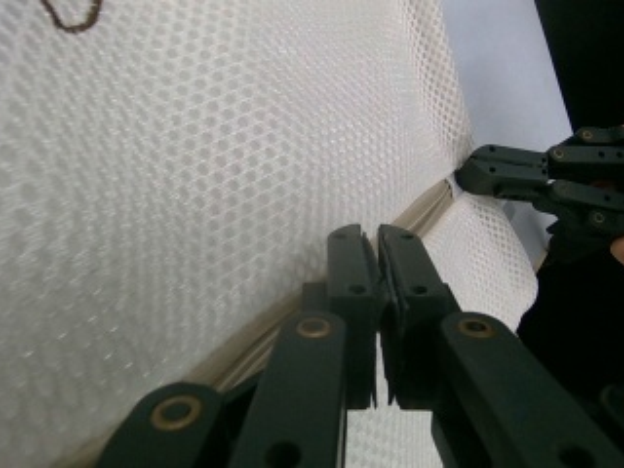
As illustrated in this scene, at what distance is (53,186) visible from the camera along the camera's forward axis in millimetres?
93

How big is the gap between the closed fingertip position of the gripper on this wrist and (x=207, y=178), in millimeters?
49

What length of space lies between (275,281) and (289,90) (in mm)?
66

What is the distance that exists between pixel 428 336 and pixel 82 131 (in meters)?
0.087

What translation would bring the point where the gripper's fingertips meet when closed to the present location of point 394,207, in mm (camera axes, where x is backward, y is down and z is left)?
(-62, -18, -20)

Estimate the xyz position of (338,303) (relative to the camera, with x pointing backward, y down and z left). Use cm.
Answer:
(-7.9, 1.3, -0.5)

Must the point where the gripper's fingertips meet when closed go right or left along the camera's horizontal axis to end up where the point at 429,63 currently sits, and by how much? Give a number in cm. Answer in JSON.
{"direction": "right", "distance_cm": 4.6}

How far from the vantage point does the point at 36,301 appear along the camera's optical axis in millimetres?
89

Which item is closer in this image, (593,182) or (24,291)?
(24,291)

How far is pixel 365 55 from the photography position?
17.9 cm

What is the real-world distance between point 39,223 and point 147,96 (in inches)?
1.58

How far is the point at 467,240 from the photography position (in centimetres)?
20.9

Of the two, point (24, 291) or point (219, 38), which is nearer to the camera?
point (24, 291)

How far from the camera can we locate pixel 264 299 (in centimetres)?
10.9

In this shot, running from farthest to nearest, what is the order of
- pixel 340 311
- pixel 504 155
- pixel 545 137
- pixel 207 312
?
pixel 545 137, pixel 504 155, pixel 207 312, pixel 340 311

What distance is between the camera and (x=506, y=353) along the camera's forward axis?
0.206 ft

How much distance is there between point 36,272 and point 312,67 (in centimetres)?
11.1

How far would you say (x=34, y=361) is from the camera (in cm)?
8.8

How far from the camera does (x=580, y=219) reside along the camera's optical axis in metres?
0.202

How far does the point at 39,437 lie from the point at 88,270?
35mm

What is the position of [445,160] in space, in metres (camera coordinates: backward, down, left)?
(-0.217, -0.038, -0.070)

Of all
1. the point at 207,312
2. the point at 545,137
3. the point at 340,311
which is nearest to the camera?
the point at 340,311

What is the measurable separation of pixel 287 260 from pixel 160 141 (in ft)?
0.156

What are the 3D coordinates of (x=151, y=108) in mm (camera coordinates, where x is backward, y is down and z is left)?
(-109, -32, 41)

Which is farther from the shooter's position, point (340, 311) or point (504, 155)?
point (504, 155)

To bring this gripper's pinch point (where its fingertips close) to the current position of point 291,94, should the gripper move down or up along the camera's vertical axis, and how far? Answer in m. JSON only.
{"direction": "up", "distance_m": 0.055}

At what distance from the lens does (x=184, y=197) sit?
0.112m
